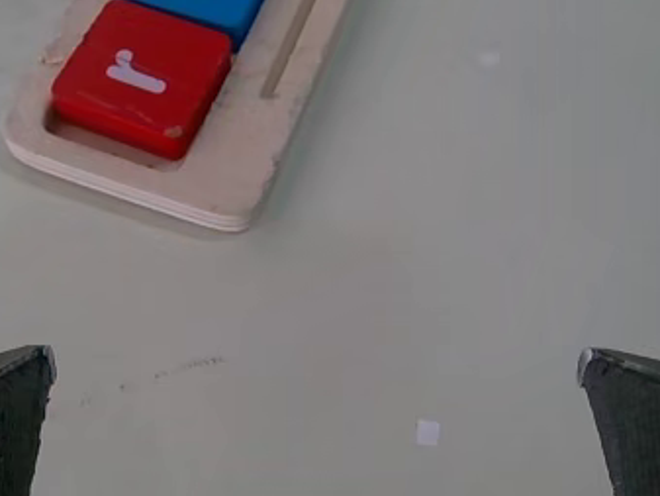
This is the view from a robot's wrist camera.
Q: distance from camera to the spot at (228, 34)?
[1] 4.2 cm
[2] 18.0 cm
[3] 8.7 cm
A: 2
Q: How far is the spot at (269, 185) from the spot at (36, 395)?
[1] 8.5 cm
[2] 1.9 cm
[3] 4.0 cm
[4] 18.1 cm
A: 1
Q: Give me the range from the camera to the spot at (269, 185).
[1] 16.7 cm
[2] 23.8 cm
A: 1
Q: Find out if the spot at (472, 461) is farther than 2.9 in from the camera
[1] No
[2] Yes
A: 2
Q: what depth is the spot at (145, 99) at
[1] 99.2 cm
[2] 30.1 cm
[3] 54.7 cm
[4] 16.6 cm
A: 4
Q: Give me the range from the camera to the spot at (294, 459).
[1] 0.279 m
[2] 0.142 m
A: 2
